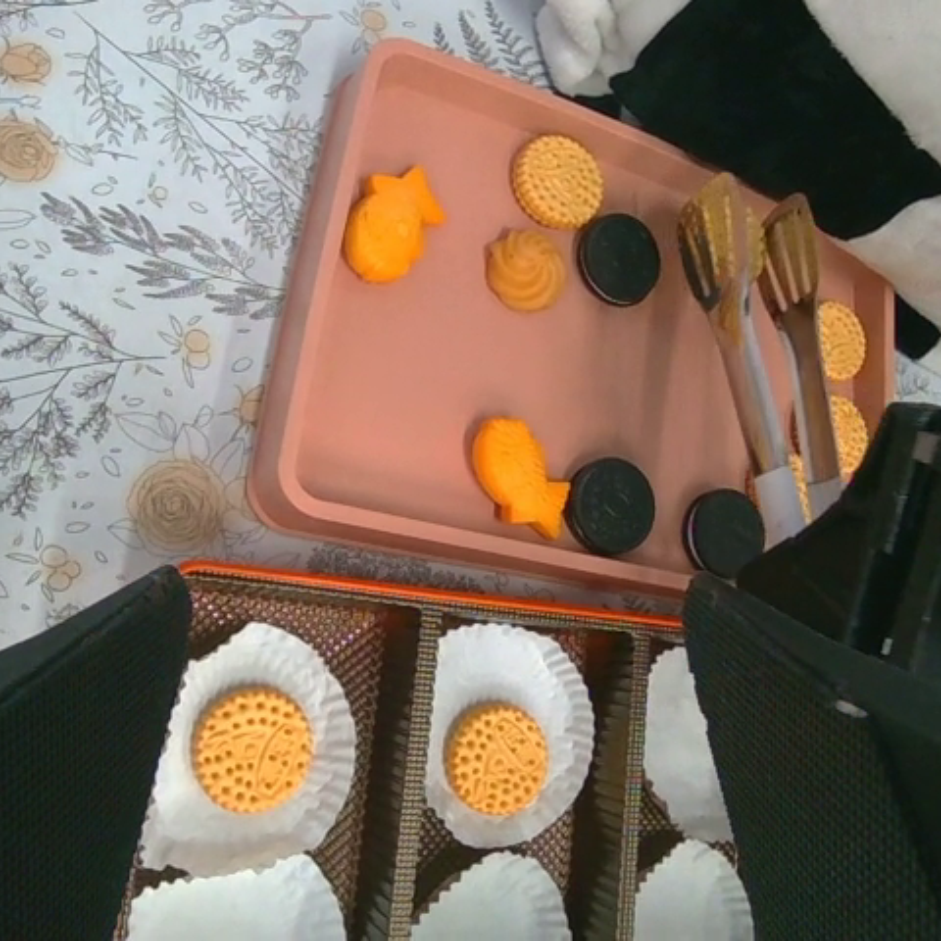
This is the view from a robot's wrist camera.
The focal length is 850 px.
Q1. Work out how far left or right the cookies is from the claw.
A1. 5.5 cm right.

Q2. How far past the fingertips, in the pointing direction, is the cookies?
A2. I'd say 30.1 cm.

